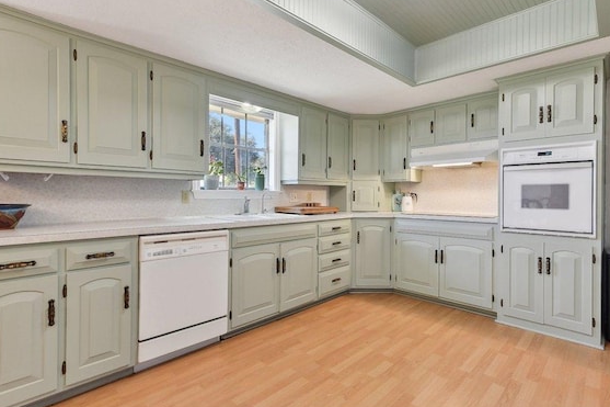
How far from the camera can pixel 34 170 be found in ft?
6.51

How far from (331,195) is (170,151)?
2.31 metres

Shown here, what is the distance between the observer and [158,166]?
250 cm

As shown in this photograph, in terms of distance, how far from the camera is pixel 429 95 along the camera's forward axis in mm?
3450

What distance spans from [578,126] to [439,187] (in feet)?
5.15

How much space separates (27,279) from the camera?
1.71 meters

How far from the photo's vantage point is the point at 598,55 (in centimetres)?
243

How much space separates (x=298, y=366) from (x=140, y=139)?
1969 millimetres

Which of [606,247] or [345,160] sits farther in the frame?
[345,160]

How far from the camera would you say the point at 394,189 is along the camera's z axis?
441 cm

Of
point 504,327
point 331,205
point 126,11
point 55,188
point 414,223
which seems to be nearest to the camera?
point 126,11

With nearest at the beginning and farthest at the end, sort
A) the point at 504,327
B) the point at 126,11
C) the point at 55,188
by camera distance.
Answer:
1. the point at 126,11
2. the point at 55,188
3. the point at 504,327

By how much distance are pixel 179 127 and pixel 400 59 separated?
200cm

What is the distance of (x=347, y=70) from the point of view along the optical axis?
2741mm

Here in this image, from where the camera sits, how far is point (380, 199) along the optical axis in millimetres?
4248

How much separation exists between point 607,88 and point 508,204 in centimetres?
143

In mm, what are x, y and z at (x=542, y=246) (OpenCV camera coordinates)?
(2029, 362, 2783)

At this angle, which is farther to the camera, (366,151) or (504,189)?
(366,151)

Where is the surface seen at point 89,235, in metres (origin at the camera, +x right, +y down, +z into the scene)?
(-1.24, 0.18, 1.89)

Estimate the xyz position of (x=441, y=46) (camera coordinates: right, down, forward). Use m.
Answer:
(1.24, -1.42, 2.92)

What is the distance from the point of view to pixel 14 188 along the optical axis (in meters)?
2.11

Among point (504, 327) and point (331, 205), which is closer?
point (504, 327)

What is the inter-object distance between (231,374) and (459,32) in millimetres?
3214
